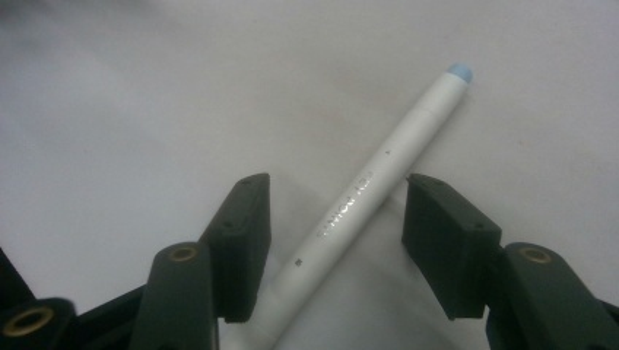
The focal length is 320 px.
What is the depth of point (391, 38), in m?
0.148
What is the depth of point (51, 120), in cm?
14.4
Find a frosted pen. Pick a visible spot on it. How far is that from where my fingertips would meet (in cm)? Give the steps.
Where the fingertips would meet: at (334, 193), depth ≈ 11.2 cm
Frosted pen: at (285, 295), depth ≈ 9.8 cm
Forward = object depth − fingertip depth = 9.8 − 11.2 = -1.4 cm
Right of the fingertips ≈ -1.6 cm
Down from the fingertips ≈ 3.1 cm
Total distance = √(forward² + right² + down²) = √((-1.4)² + (-1.6)² + 3.1²) = 3.8 cm
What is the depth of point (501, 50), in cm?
13.9
